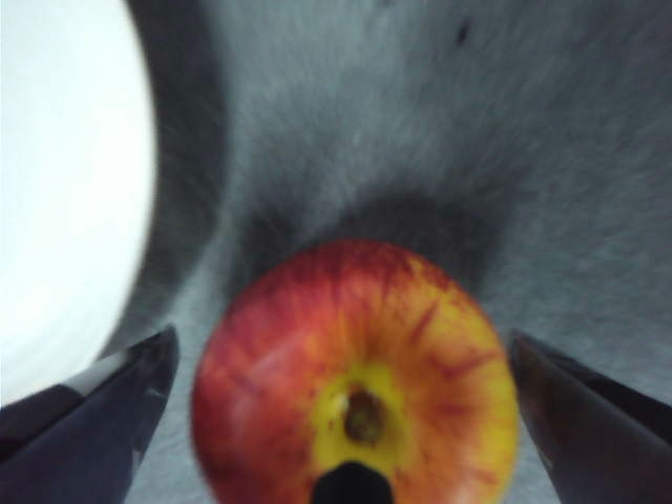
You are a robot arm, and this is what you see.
tool tip to the apple seen at (357, 379), distance please
Use metres.
Answer:
0.04 m.
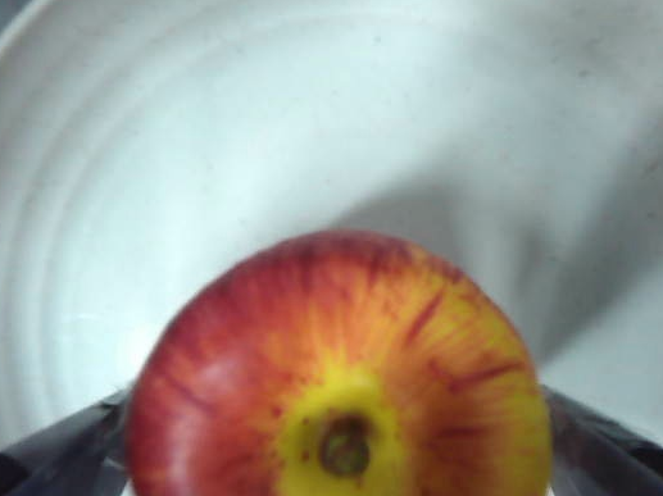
tool tip to the apple seen at (341, 414), distance please
Use metres.
Answer:
0.05 m.
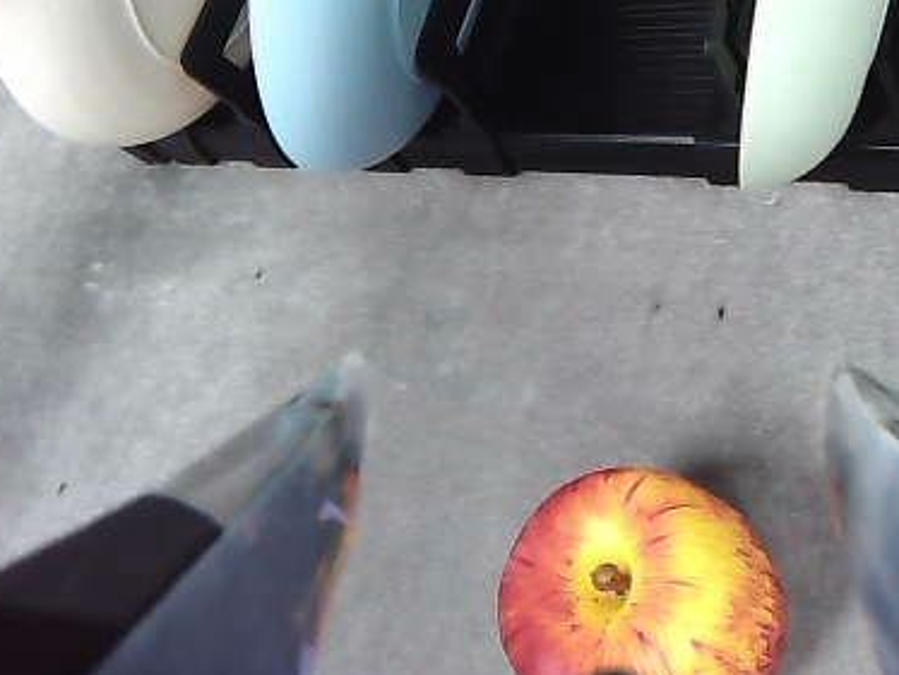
tool tip to the apple, distance please
Use metres.
Answer:
0.16 m.
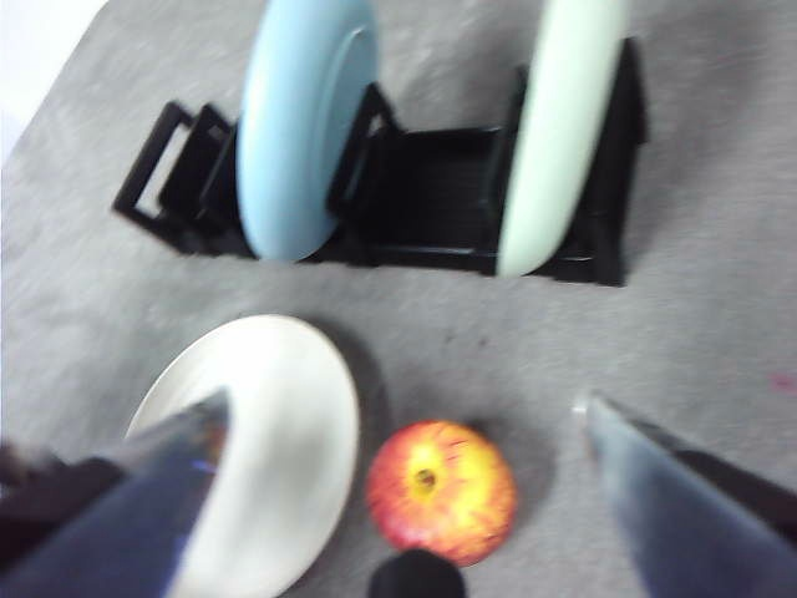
tool tip to the rack seen at (425, 201), distance please
Use metres.
Answer:
0.31 m.
